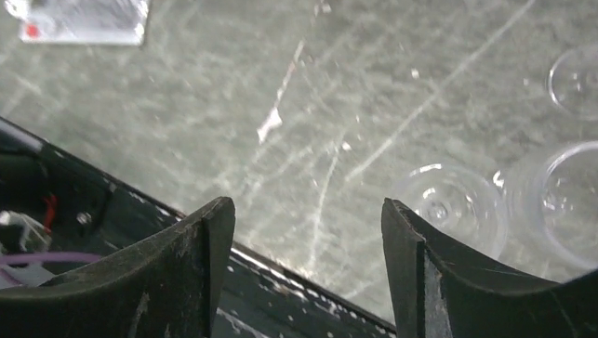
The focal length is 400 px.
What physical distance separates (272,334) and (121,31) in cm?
37.1

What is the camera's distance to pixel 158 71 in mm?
453

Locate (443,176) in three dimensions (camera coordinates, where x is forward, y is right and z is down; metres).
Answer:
(0.361, 0.132, 0.007)

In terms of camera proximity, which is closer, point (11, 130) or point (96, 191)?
point (96, 191)

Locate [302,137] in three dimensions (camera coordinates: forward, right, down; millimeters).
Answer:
(402, 4, -31)

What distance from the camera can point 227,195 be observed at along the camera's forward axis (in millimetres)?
422

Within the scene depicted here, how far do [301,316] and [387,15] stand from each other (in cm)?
30.3

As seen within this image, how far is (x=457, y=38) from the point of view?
1.191 feet

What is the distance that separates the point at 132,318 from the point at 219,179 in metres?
0.357

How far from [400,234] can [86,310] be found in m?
0.076

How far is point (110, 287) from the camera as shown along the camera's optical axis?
70 millimetres

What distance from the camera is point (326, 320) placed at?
1.261 feet

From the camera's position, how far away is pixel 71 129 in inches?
19.04

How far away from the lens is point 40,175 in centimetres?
45.8

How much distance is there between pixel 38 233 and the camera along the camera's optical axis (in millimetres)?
479

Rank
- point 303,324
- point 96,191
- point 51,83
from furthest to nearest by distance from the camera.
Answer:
point 51,83
point 96,191
point 303,324

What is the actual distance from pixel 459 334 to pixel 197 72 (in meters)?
0.420

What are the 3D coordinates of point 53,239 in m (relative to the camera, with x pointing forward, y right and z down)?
(0.474, -0.278, 0.079)

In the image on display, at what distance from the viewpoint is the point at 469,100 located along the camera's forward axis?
35.8cm

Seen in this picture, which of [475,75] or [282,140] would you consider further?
[282,140]

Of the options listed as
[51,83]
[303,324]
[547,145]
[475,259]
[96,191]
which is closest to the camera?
[475,259]

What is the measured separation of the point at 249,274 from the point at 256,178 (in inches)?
3.77

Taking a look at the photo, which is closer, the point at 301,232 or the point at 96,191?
the point at 301,232
